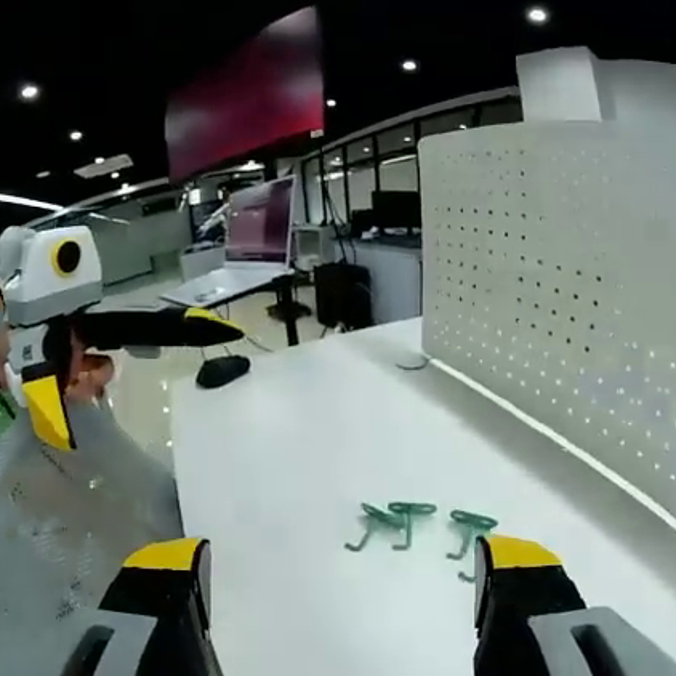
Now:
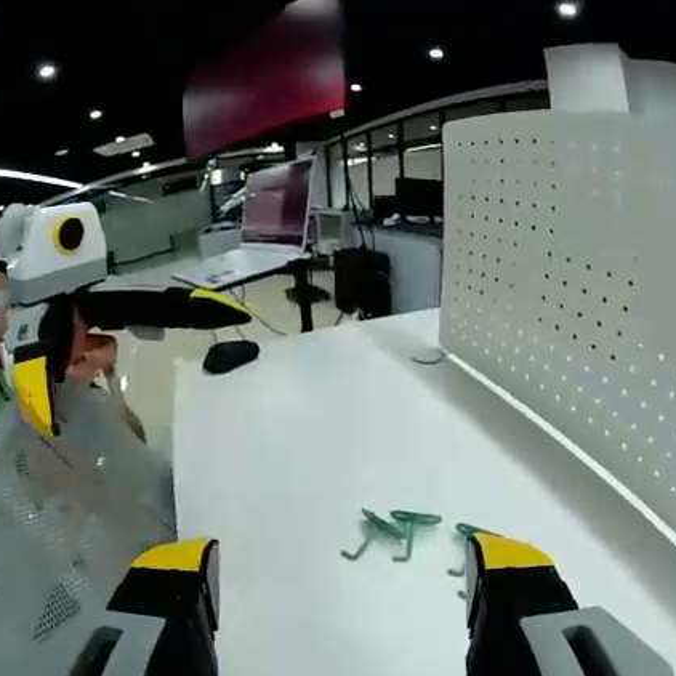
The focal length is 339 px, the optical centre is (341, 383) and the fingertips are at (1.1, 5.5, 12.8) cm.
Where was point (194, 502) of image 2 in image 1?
[197, 512]
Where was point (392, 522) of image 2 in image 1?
[390, 513]
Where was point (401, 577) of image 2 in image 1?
[401, 565]
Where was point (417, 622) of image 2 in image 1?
[420, 605]
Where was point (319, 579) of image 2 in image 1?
[319, 572]
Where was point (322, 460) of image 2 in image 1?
[317, 463]
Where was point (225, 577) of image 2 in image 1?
[219, 578]
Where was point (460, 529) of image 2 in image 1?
[455, 516]
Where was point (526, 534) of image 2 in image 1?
[517, 517]
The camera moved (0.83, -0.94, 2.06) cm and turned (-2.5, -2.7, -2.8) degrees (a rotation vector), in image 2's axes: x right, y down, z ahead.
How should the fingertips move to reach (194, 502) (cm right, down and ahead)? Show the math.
In image 1: (197, 512)
Lens distortion: large, but it has little effect on this depth
Without the rotation = (197, 512) rotated by (2.5, 2.7, 2.8) degrees = (212, 487)
Parallax in x = 212 − 194 = 18 px
Pixels from centre = 212 − 341 = -129 px
Depth = (focal length × move right − pixels from centre × move ahead) / parallax = (339 × 0.83 − (-129) × 2.06) / 18 = (281.37 − (-265.74)) / 18 = 547.11 / 18 = 30.4 cm
Right of the camera ≈ -14.9 cm
Down from the camera ≈ 12.0 cm
From the fingertips = (right, down, depth) − fingertips = (-14.9, 12.0, 30.4) − (1.1, 5.5, 12.8) = (-16.0, 6.5, 17.6) cm
Would the fingertips close on that exact spot? no
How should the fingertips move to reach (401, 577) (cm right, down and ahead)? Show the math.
In image 1: (401, 565)
Lens distortion: too large to triangulate
Depth by eye ≈ 22.9 cm
Right of the camera ≈ 4.6 cm
Down from the camera ≈ 15.1 cm
From the fingertips = (right, down, depth) − fingertips = (4.6, 15.1, 22.9) − (1.1, 5.5, 12.8) = (3.5, 9.6, 10.1) cm
Would the fingertips close on that exact spot? no
